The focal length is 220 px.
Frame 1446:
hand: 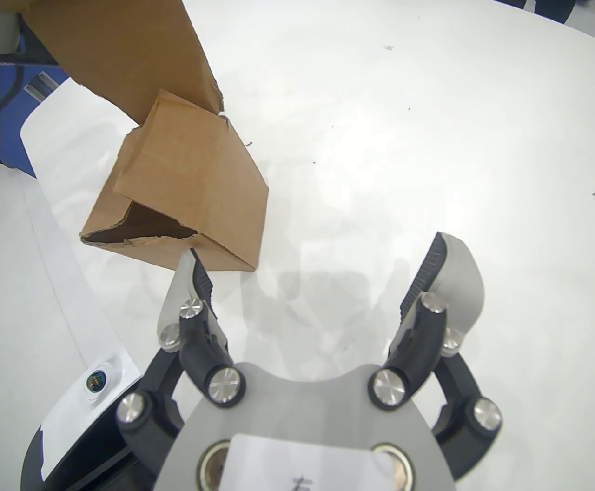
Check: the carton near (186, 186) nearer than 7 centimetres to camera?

nope

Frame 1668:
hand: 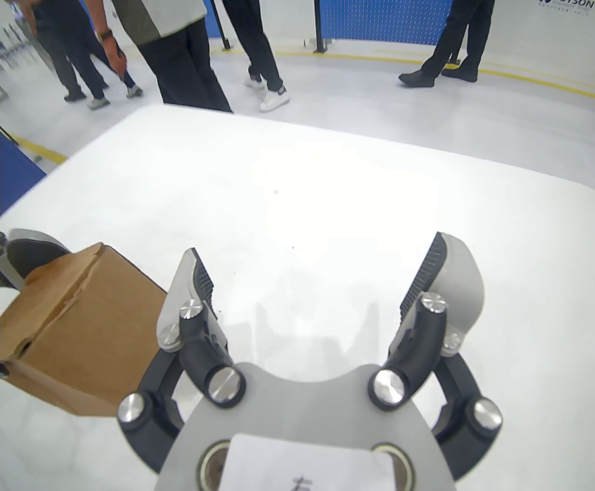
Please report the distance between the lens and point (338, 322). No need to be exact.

23 centimetres

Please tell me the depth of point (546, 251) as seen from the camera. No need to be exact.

25 centimetres

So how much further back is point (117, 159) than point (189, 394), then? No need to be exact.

25 centimetres

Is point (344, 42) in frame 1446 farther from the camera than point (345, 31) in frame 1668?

nope

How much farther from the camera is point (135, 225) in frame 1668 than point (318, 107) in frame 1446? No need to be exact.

9 centimetres

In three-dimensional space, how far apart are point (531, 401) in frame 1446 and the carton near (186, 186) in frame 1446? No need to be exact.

23 centimetres

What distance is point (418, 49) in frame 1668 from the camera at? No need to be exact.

216 centimetres

